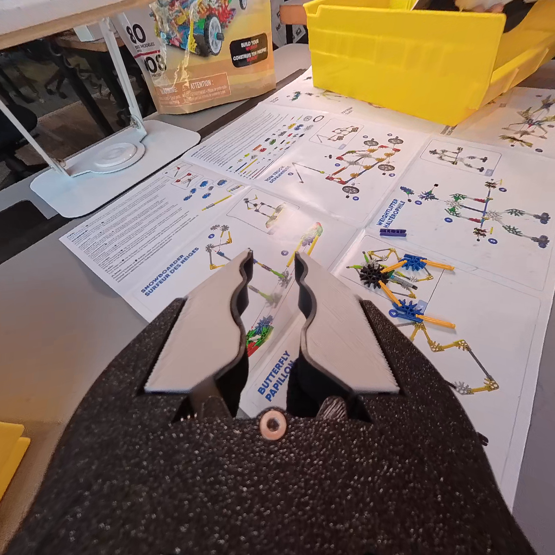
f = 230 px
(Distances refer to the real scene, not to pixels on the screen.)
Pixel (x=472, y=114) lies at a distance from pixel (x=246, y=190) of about 0.33 meters.
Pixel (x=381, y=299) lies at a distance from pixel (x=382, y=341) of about 0.12 meters.
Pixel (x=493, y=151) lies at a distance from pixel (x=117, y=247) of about 0.44 meters.
